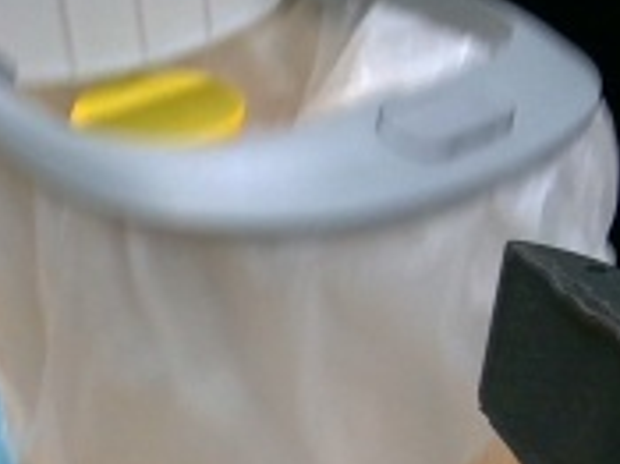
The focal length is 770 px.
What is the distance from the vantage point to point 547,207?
220 millimetres

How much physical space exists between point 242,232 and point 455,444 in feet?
0.395

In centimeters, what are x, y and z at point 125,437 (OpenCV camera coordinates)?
(-5.4, 6.1, 21.8)

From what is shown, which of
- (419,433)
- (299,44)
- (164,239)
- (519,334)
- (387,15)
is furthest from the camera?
(299,44)

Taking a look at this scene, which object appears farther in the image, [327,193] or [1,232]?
[1,232]

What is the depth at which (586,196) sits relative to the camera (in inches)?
9.53

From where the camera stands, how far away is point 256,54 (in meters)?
0.348

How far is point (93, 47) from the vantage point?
29.3 cm

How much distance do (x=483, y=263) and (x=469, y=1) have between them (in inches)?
5.17

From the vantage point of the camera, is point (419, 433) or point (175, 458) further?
point (419, 433)

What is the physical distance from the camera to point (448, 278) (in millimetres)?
205

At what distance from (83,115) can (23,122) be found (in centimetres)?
9.2

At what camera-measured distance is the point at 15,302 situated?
0.234 meters

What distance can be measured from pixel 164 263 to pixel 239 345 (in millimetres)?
30

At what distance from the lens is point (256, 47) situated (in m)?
0.347

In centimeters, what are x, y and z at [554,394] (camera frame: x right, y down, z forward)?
(2.9, 2.0, 9.7)

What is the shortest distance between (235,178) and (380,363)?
0.066 m

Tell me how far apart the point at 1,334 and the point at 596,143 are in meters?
0.197

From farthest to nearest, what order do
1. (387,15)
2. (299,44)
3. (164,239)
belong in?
(299,44) > (387,15) > (164,239)

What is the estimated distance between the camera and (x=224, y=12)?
0.329m

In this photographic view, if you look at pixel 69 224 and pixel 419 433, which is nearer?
pixel 69 224

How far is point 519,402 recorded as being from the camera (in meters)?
0.104

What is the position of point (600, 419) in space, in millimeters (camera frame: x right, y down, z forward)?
(31, 21, 89)
